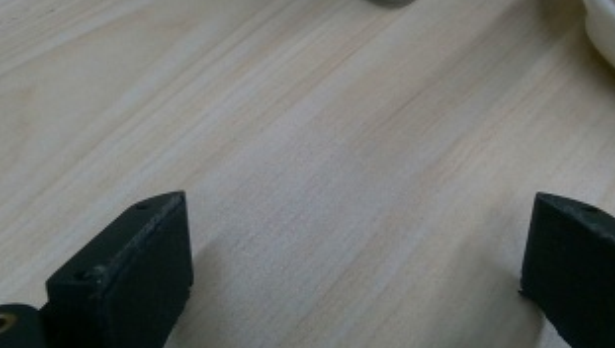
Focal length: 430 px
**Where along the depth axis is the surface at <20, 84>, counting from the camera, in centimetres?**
I'd say 13.8 centimetres.

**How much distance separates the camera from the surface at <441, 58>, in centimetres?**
Roughly 13.9 centimetres.

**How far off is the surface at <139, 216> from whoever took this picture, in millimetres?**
Approximately 77 millimetres.

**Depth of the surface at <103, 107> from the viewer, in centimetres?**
Maybe 13.2 centimetres.

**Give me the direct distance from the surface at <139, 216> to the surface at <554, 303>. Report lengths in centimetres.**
7.9 centimetres or so.

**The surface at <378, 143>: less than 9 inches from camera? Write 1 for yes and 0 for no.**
1

